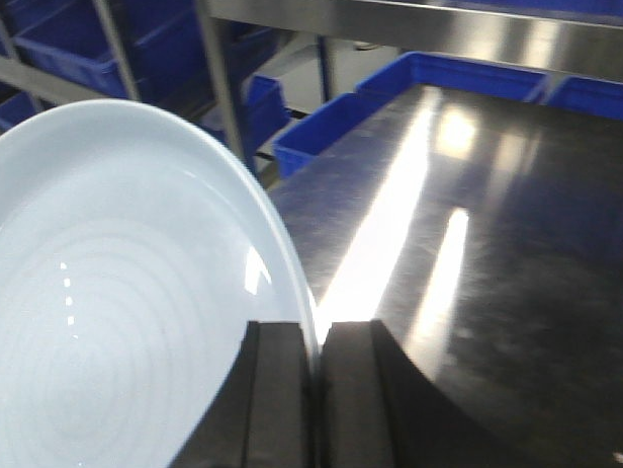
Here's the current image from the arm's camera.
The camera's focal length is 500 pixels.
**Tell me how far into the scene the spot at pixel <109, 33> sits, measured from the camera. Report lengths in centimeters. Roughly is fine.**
101 centimeters

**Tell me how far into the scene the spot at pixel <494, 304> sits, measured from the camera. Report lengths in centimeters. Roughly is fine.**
43 centimeters

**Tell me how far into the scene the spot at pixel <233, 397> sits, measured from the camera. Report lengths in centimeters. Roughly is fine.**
9 centimeters

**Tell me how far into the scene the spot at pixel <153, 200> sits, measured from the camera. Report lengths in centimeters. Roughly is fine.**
19 centimeters

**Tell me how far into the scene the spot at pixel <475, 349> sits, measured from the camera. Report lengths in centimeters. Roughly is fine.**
40 centimeters

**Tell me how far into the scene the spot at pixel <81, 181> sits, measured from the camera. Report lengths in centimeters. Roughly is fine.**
19 centimeters

